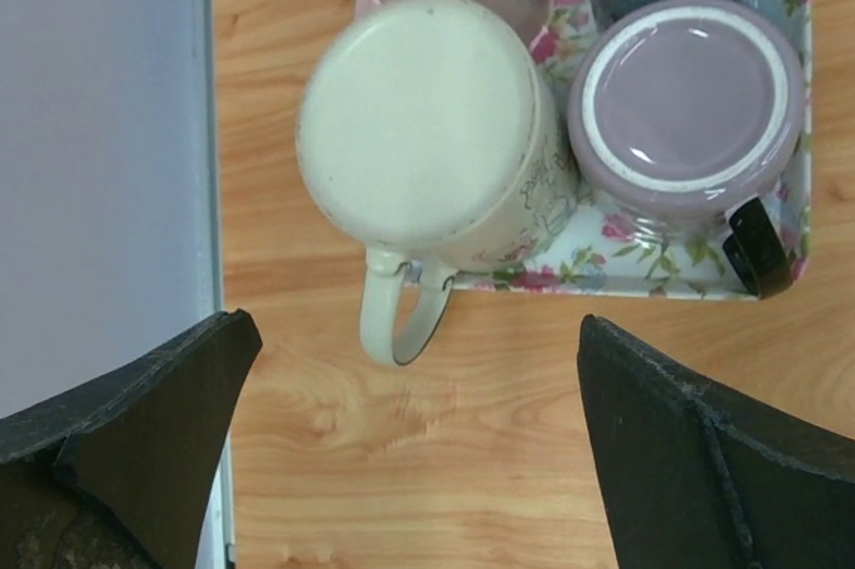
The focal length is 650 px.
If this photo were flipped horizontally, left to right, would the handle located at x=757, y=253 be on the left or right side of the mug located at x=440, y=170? left
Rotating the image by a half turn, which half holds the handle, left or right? left
